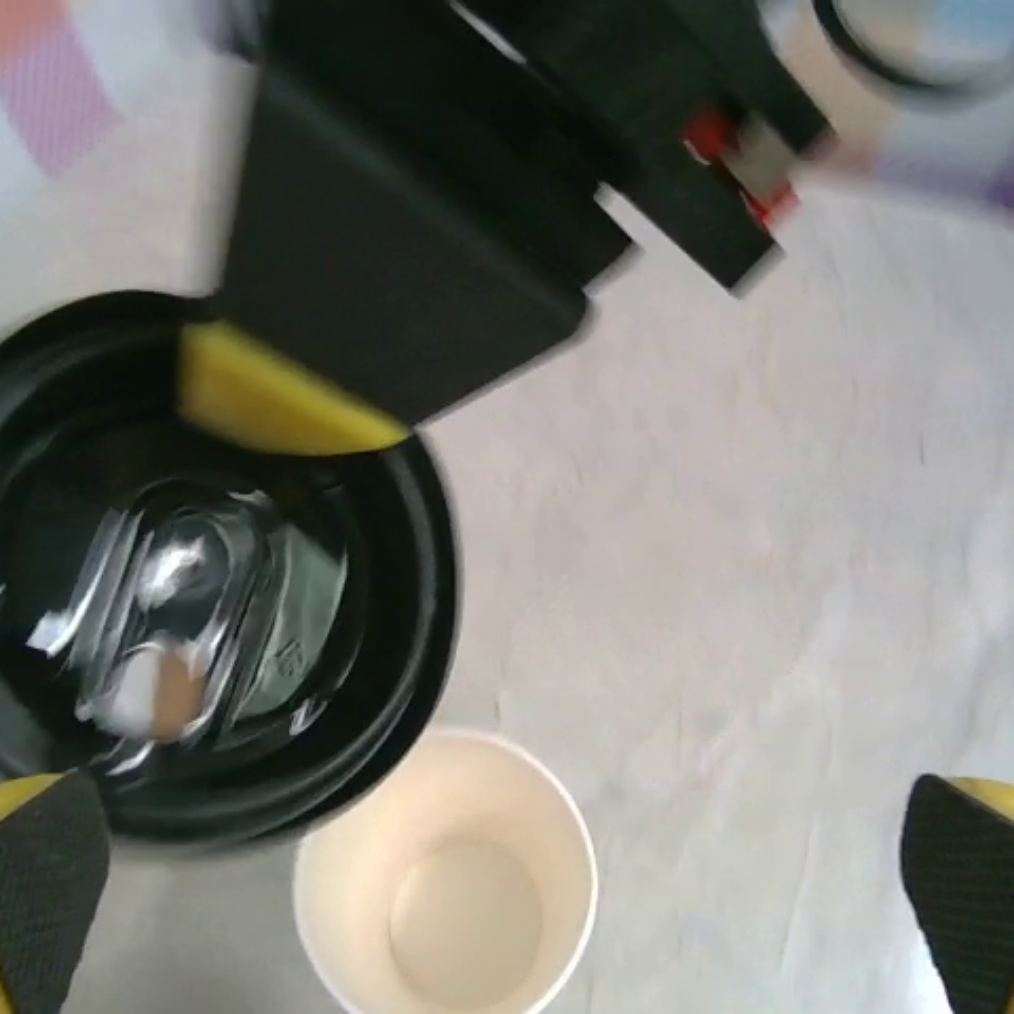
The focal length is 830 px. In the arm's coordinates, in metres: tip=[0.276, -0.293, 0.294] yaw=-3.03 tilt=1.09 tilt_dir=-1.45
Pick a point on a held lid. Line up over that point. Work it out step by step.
Held lid: at (172, 592)
Spot straight below the gripper: below the image
Gap right in the image ≈ -0.056 m
Gap up in the image ≈ 0.047 m
Image right, in the arm's axes = (cos(yaw), sin(yaw)) = (cos(-3.03), sin(-3.03)) = (-0.994, -0.111)
Image up, in the arm's axes = (-sin(yaw), cos(yaw)) = (0.111, -0.994)
Move = gap right × image right + gap up × image up = -0.056 × (-0.994, -0.111) + 0.047 × (0.111, -0.994) = (0.061, -0.041) m
New position = tip + move = (0.276, -0.293) + (0.061, -0.041) = (0.337, -0.334) m
Distance to move = √(0.061² + (-0.041)²) = 0.073 m
Lined up to begin with (within 0.02 m)? 0.073 ≥ 0.02, so no
